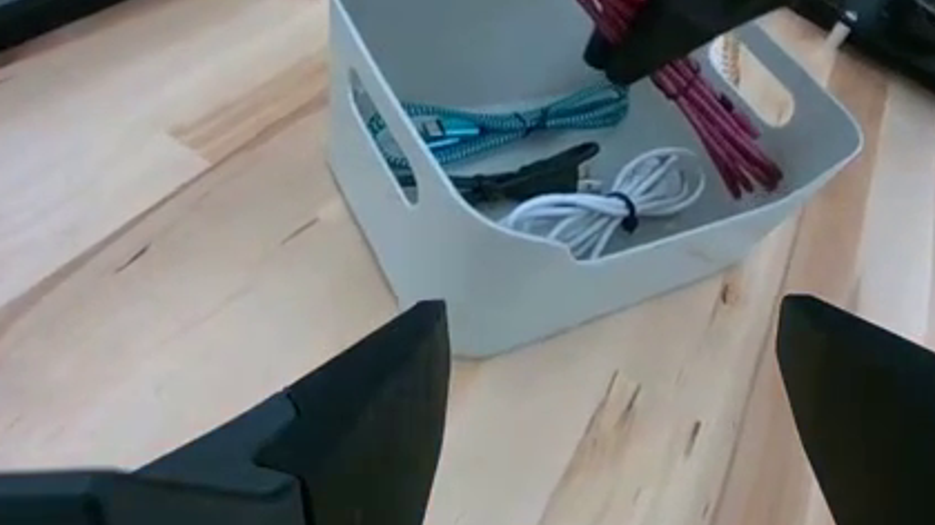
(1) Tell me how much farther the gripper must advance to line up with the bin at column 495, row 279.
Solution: 104 mm
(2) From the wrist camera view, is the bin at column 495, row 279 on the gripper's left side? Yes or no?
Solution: Yes
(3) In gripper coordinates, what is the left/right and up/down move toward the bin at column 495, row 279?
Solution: Left by 27 mm, down by 42 mm
